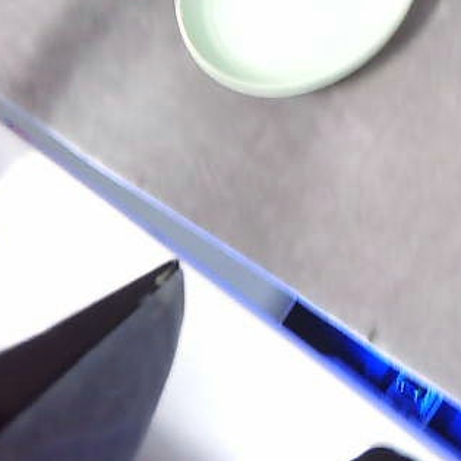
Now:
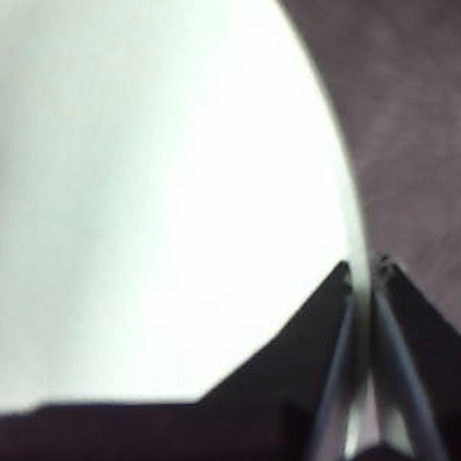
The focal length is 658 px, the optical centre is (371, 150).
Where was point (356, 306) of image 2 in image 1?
on the gripper
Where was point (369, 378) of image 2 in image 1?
on the gripper
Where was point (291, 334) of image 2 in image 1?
on the gripper
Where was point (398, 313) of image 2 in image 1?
on the gripper
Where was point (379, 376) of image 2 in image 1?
on the gripper
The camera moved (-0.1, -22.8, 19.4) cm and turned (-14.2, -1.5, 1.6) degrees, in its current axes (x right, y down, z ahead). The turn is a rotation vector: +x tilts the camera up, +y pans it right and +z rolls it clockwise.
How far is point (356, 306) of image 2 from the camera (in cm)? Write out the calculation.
In image 1: it moves with the camera, so can't triangulate
Depth ≈ 11.2 cm
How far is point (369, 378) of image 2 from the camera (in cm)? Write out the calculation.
In image 1: it moves with the camera, so can't triangulate
Depth ≈ 11.7 cm
